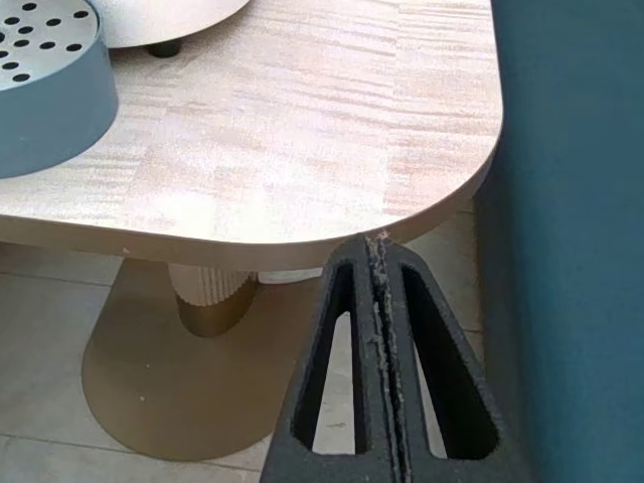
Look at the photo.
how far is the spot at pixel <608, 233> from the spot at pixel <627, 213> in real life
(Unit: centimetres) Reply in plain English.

The spot at pixel <627, 213> and the spot at pixel <608, 233> sit about 4.6 centimetres from each other.

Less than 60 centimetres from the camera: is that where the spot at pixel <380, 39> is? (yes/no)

yes

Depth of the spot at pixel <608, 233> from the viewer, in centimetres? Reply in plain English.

The distance between the lens and the spot at pixel <608, 233> is 74.7 centimetres.

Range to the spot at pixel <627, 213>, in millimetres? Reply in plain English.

The distance from the camera to the spot at pixel <627, 213> is 770 millimetres.

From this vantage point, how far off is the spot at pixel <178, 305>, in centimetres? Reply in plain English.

Relative to the camera, the spot at pixel <178, 305> sits at a depth of 113.0 centimetres.

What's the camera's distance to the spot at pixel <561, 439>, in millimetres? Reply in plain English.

From where the picture was taken, the spot at pixel <561, 439> is about 579 millimetres away.

